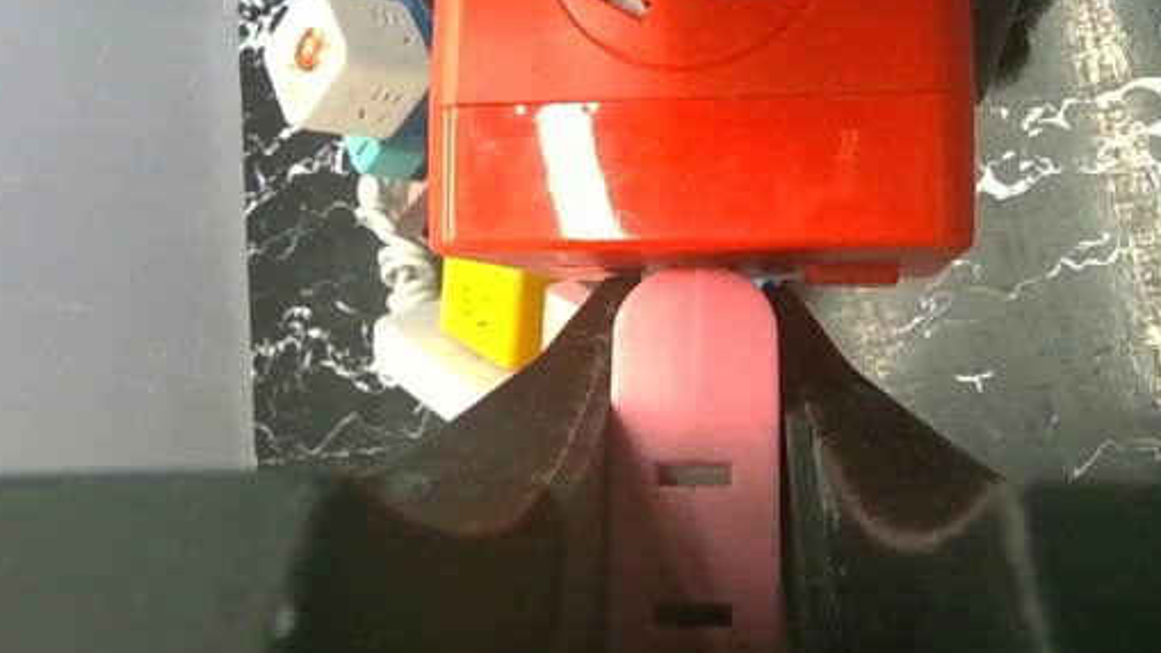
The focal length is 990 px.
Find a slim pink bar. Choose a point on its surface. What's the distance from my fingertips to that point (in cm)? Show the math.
Where the fingertips would meet: pixel (698, 300), depth ≈ 14.9 cm
Slim pink bar: pixel (694, 334), depth ≈ 10.0 cm
Ahead = object depth − fingertip depth = 10.0 − 14.9 = -4.9 cm
Right of the fingertips ≈ 0.0 cm
Down from the fingertips ≈ -0.2 cm
Straight-line distance = √(ahead² + right² + down²) = √((-4.9)² + 0.0² + (-0.2)²) = 4.9 cm
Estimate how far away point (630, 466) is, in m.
0.096
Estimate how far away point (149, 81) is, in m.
0.750
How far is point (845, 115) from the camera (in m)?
0.100
